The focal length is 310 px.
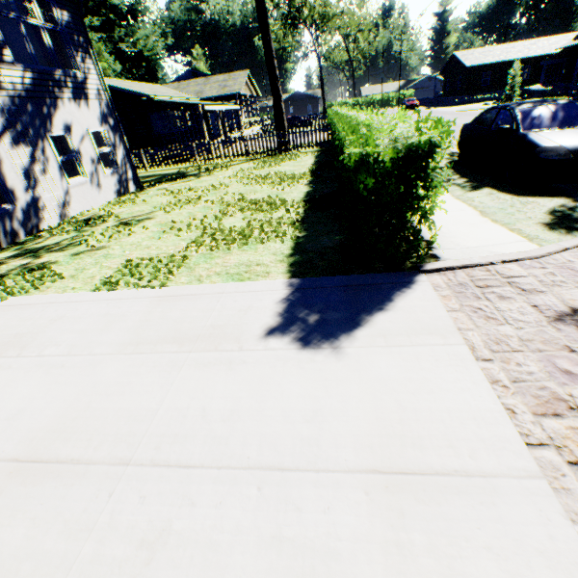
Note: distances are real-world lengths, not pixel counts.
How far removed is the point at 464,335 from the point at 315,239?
11.1ft

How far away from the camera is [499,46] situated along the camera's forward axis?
44.6 meters

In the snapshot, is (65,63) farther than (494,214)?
Yes

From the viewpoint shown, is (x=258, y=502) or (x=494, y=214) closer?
(x=258, y=502)

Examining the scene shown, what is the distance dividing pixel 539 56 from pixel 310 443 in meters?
60.7

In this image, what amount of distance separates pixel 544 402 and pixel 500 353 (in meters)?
0.55

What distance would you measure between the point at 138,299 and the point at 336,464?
3.78m

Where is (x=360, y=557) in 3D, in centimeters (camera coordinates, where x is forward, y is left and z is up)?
(167, -39, -146)

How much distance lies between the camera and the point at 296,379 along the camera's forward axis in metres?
2.85

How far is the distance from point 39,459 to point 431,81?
100136 mm

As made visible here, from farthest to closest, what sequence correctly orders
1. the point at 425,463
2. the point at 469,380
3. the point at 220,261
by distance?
the point at 220,261
the point at 469,380
the point at 425,463

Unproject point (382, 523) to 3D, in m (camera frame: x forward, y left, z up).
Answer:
(1.79, -0.55, -1.37)

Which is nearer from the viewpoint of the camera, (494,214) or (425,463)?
(425,463)

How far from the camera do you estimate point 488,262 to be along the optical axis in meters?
4.15

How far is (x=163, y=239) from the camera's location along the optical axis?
23.4 feet

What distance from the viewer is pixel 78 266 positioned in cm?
628

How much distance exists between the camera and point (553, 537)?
1645mm

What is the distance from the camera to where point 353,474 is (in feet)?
6.74

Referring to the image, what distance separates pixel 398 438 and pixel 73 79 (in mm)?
14818

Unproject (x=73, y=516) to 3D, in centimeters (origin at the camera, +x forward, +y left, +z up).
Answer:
(205, 143, -152)

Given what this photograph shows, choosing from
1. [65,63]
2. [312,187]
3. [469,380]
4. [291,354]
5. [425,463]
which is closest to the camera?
[425,463]

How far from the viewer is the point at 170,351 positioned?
3.46 meters

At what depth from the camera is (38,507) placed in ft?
6.99
